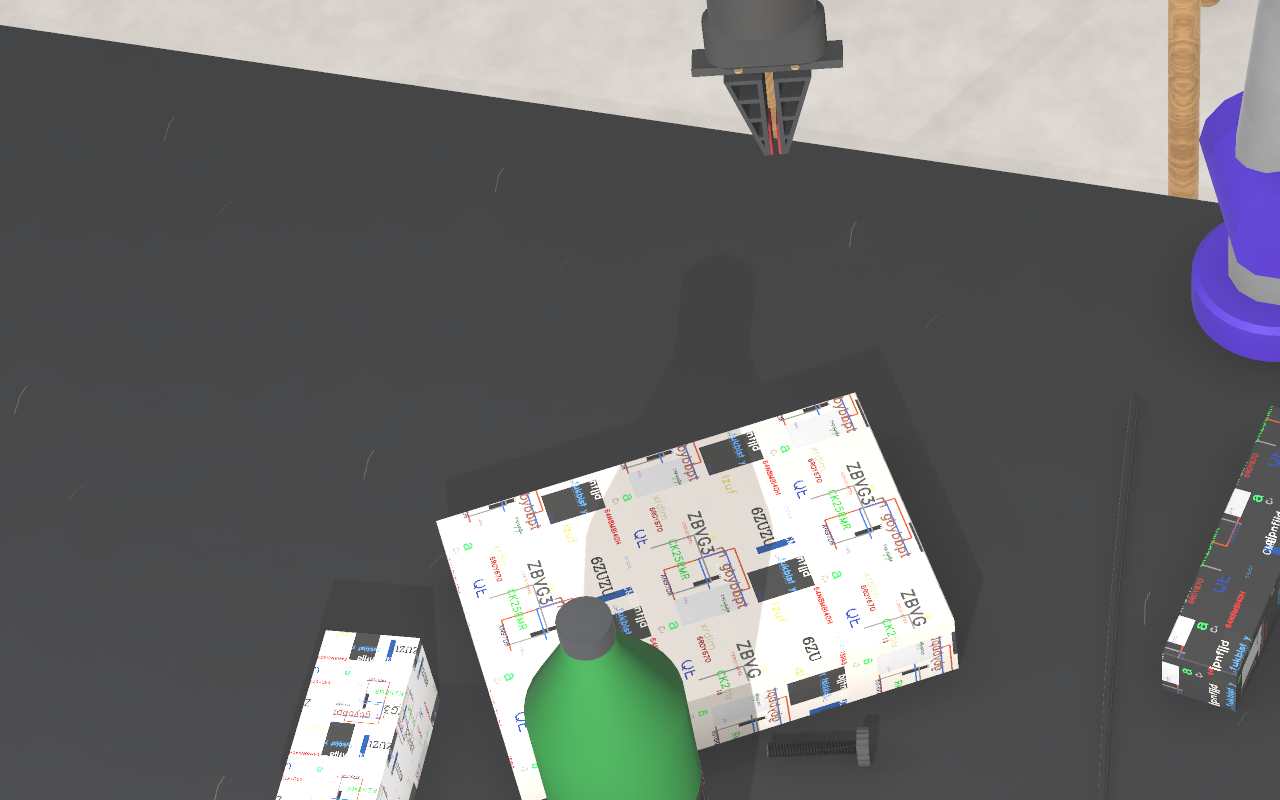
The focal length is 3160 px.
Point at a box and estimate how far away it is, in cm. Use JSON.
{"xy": [715, 575], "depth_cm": 196.6}
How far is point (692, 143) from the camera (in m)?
2.28
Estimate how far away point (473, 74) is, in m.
3.29
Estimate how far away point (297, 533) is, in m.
2.10
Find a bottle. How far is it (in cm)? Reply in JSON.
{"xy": [610, 715], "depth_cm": 166.4}
